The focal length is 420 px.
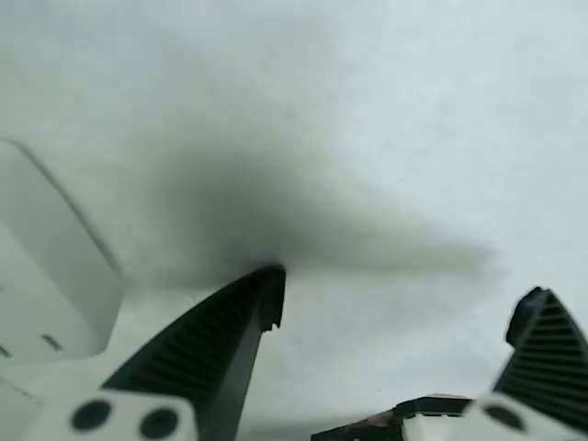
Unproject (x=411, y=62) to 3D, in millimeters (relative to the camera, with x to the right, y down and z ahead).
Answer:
(19, -24, 66)

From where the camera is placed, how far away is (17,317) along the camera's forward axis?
78mm

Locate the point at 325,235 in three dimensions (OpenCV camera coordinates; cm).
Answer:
(0.9, 0.5, 10.0)

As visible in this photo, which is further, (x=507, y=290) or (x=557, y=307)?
(x=507, y=290)

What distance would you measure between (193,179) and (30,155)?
2.9cm

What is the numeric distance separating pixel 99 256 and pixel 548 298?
10.7cm

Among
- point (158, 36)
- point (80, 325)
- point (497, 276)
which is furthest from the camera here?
point (497, 276)

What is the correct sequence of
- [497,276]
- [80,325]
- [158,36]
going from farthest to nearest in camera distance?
[497,276]
[80,325]
[158,36]

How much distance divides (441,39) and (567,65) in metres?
0.024

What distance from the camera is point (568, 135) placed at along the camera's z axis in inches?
3.19

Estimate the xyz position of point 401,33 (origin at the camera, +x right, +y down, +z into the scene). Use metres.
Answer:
(0.017, -0.027, 0.062)

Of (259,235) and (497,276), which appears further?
(497,276)

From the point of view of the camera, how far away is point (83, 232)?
0.088 metres

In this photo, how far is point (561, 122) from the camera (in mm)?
78

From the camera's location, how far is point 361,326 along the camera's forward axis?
0.466 feet

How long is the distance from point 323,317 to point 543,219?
0.068 meters

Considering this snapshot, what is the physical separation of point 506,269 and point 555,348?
1.45 inches

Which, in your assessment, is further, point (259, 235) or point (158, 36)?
point (259, 235)

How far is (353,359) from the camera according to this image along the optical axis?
0.544 feet

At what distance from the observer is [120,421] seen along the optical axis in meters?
0.068

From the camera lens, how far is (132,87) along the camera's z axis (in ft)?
0.218

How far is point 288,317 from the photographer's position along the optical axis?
13.4 centimetres

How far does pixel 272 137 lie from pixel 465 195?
0.046 m
